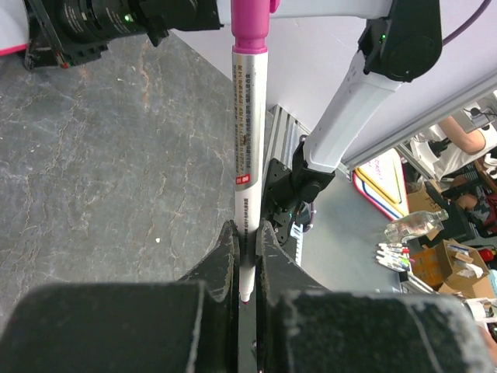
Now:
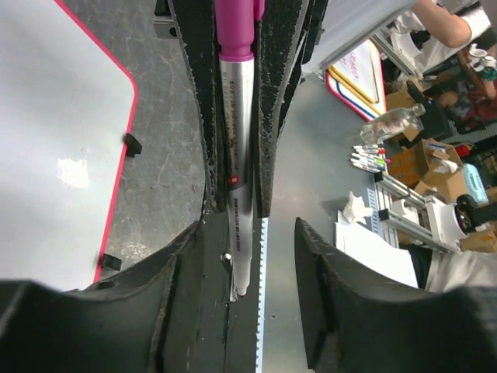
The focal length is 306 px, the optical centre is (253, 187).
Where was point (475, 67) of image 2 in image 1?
[492, 175]
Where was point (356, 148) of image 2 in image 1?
[380, 245]
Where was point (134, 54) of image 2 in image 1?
[195, 149]
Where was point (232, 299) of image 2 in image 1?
out of view
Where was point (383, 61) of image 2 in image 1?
[403, 164]
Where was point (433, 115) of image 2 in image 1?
[453, 216]
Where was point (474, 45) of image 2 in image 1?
[489, 155]
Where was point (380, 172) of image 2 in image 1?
[405, 271]
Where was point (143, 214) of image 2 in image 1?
hidden
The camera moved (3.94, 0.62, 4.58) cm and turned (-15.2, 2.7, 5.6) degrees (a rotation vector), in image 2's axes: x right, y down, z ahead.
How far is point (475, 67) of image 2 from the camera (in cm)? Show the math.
In image 1: (492, 175)
Lens distortion: small
With the camera's turn undone = (492, 175) rotated by (15.2, -2.7, -5.6) degrees = (476, 69)
Disparity in y = 69 − 67 = 2 px, too small to triangulate
Depth by eye ≈ 276.4 cm
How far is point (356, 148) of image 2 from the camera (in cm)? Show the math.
In image 1: (380, 245)
Lens distortion: small
With the camera's turn undone = (380, 245) rotated by (15.2, -2.7, -5.6) degrees = (363, 151)
Disparity in x = 363 − 356 = 7 px, too small to triangulate
Depth by eye ≈ 81.7 cm
